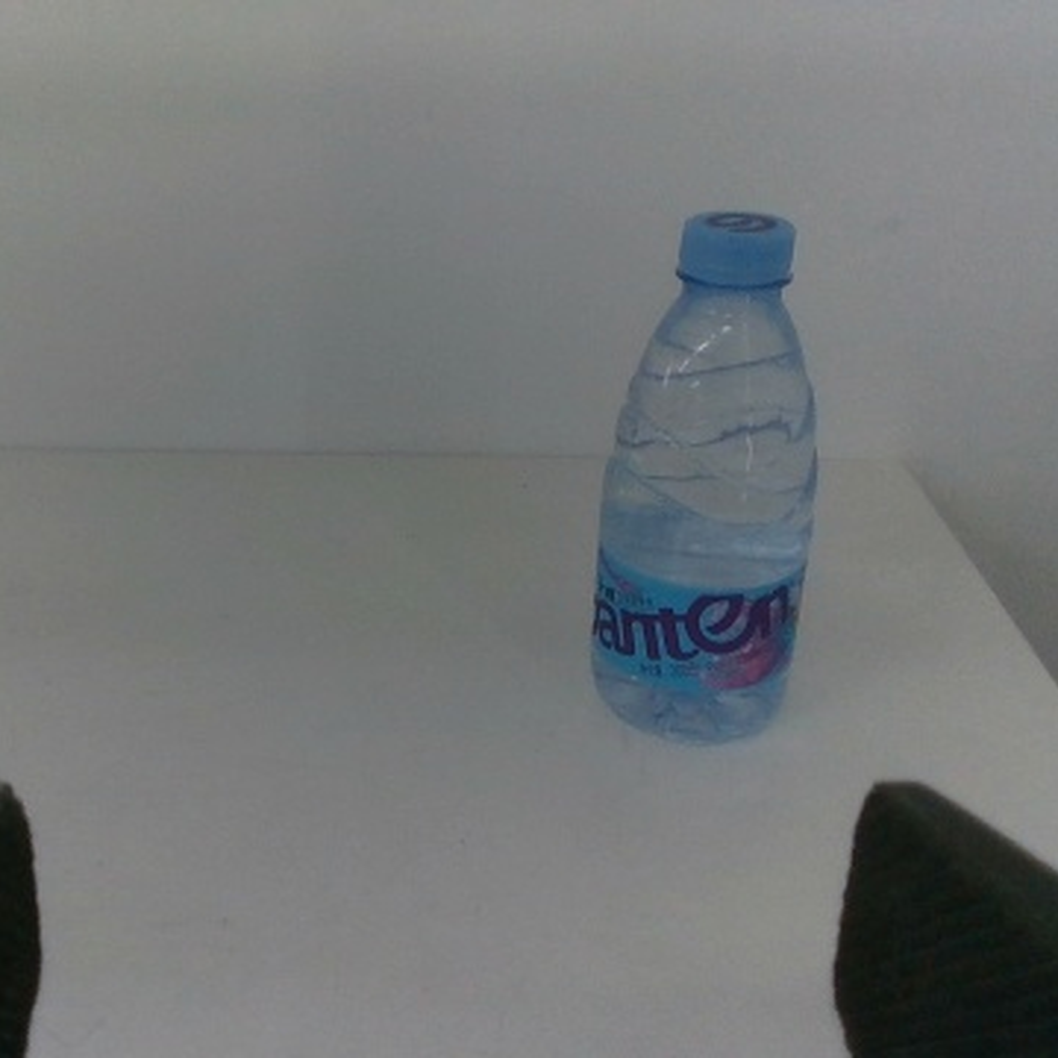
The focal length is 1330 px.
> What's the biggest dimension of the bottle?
That's around 16.9 cm.
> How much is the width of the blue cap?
It's about 3.1 cm across.
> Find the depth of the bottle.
Looks like 40.6 cm.
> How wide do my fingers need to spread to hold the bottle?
I'd put it at 6.4 cm.
